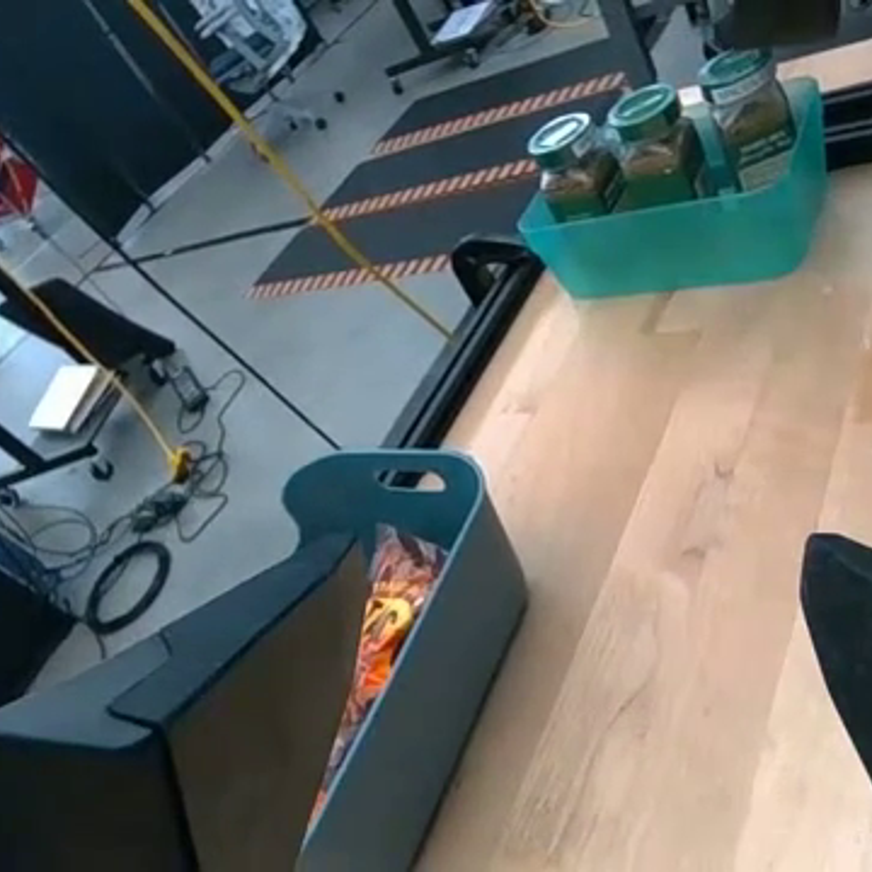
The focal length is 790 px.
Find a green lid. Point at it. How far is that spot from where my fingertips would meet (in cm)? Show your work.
Where the fingertips would meet: pixel (580, 580), depth ≈ 11.0 cm
Green lid: pixel (643, 112), depth ≈ 47.3 cm
Forward = object depth - fingertip depth = 47.3 - 11.0 = 36.3 cm
Right of the fingertips ≈ 7.2 cm
Down from the fingertips ≈ -21.9 cm
Straight-line distance = √(forward² + right² + down²) = √(36.3² + 7.2² + (-21.9)²) = 43.0 cm
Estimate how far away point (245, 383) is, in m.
2.84
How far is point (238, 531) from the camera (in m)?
2.19
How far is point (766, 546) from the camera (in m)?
0.36
